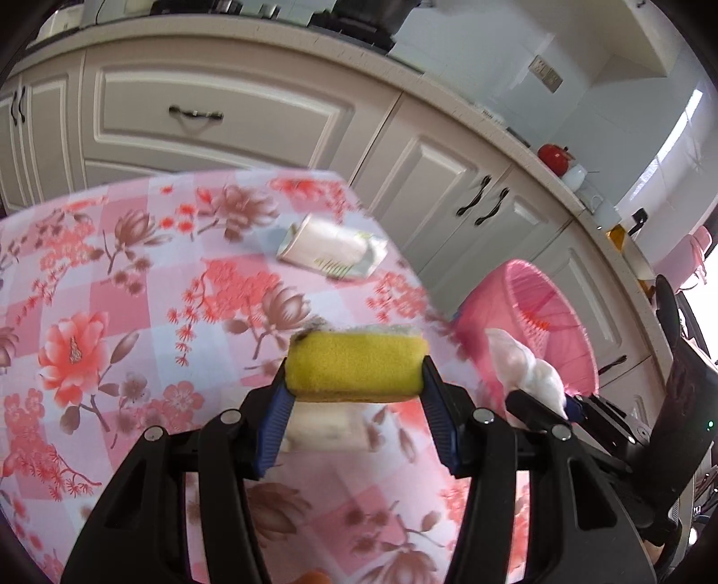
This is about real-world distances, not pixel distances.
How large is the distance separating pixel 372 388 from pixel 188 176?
32.3 cm

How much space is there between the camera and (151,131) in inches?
15.53

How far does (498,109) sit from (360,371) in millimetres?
1232

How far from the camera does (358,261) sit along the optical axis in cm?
26.2

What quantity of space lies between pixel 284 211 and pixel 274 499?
11.12 inches

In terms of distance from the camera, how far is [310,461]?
163 millimetres

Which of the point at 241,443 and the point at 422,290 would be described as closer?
the point at 241,443

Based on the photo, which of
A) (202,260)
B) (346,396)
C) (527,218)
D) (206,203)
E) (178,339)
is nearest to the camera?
(346,396)

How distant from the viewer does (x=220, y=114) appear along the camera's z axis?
40.1 centimetres

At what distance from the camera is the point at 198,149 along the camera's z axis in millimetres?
457

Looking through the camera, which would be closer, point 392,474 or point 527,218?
point 392,474

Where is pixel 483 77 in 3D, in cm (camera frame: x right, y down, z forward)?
(48.7, -84.7, 73.8)

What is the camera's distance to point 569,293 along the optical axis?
23.33 inches

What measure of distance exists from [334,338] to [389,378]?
26 mm

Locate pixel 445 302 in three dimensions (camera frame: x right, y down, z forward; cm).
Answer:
(30.4, 2.1, 91.8)

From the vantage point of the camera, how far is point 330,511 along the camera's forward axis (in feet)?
0.480

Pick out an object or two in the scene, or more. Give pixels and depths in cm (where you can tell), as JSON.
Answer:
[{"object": "white tissue wad", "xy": [527, 371], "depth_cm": 16.0}, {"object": "white paper roll", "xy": [326, 431]}, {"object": "crushed paper cup", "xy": [332, 252], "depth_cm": 24.9}, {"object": "yellow sponge", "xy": [356, 366], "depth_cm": 10.2}]

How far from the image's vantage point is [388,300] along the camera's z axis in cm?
28.8
